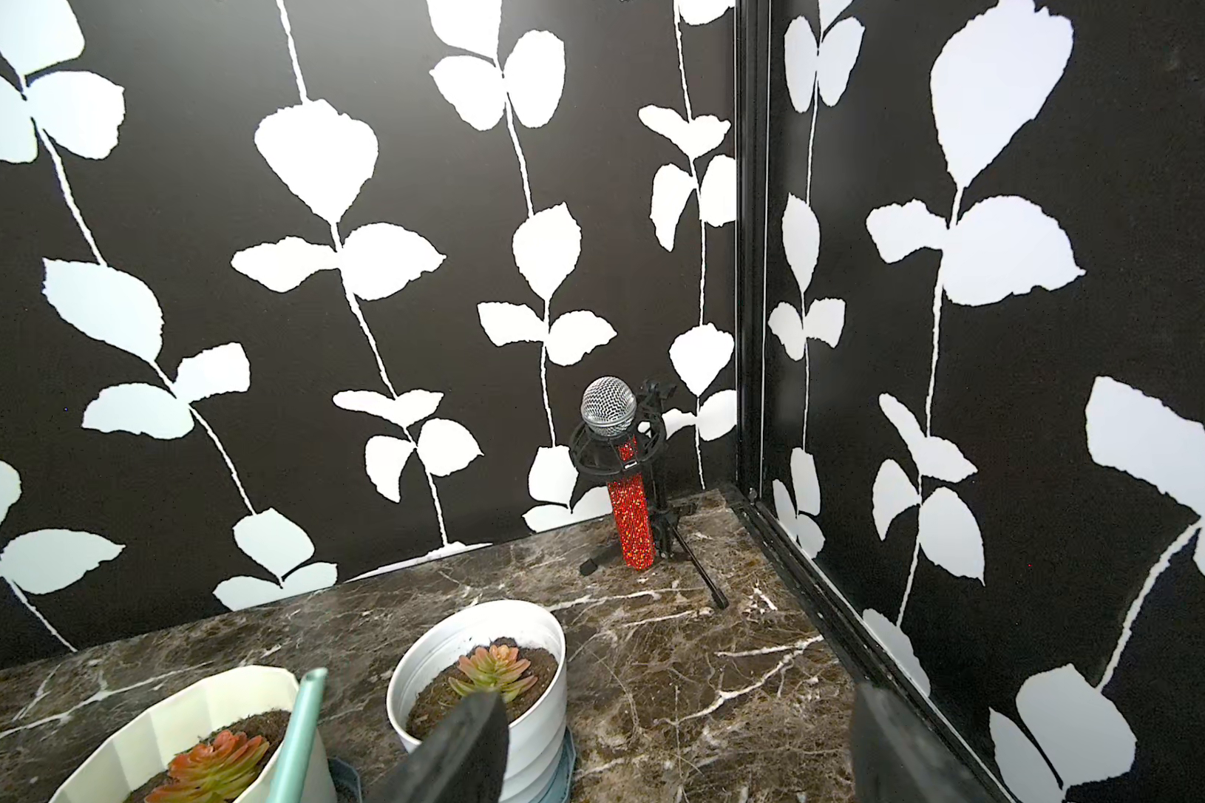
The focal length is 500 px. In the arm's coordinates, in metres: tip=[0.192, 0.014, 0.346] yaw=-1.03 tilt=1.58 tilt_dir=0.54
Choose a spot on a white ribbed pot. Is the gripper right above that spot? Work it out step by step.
White ribbed pot: pixel (517, 620)
Where the gripper would land: below the picture
Error right in the picture ≈ -0.156 m
Error up in the picture ≈ 0.259 m
Picture right, in the arm's axes = (cos(yaw), sin(yaw)) = (cos(-1.03), sin(-1.03)) = (0.515, -0.857)
Picture up, in the arm's axes = (-sin(yaw), cos(yaw)) = (0.857, 0.515)
Move = error right × picture right + error up × picture up = -0.156 × (0.515, -0.857) + 0.259 × (0.857, 0.515) = (0.142, 0.267) m
Target = tip + move = (0.192, 0.014) + (0.142, 0.267) = (0.334, 0.281) m
Distance to move = √(0.142² + 0.267²) = 0.302 m
Lined up (within 0.02 m)? 0.302 ≥ 0.02, so no
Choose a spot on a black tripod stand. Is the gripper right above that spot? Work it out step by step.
Black tripod stand: pixel (596, 457)
Where the gripper would land: below the picture
Error right in the picture ≈ -0.085 m
Error up in the picture ≈ 0.357 m
Picture right, in the arm's axes = (cos(yaw), sin(yaw)) = (cos(-1.03), sin(-1.03)) = (0.515, -0.857)
Picture up, in the arm's axes = (-sin(yaw), cos(yaw)) = (0.857, 0.515)
Move = error right × picture right + error up × picture up = -0.085 × (0.515, -0.857) + 0.357 × (0.857, 0.515) = (0.262, 0.257) m
Target = tip + move = (0.192, 0.014) + (0.262, 0.257) = (0.454, 0.271) m
Distance to move = √(0.262² + 0.257²) = 0.367 m
Lined up (within 0.02 m)? 0.367 ≥ 0.02, so no
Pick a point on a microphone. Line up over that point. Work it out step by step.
Microphone: pixel (606, 407)
Where the gripper would land: below the picture
Error right in the picture ≈ -0.068 m
Error up in the picture ≈ 0.350 m
Picture right, in the arm's axes = (cos(yaw), sin(yaw)) = (cos(-1.03), sin(-1.03)) = (0.515, -0.857)
Picture up, in the arm's axes = (-sin(yaw), cos(yaw)) = (0.857, 0.515)
Move = error right × picture right + error up × picture up = -0.068 × (0.515, -0.857) + 0.350 × (0.857, 0.515) = (0.265, 0.239) m
Target = tip + move = (0.192, 0.014) + (0.265, 0.239) = (0.457, 0.253) m
Distance to move = √(0.265² + 0.239²) = 0.357 m
Lined up before the move (within 0.02 m)? 0.357 ≥ 0.02, so no
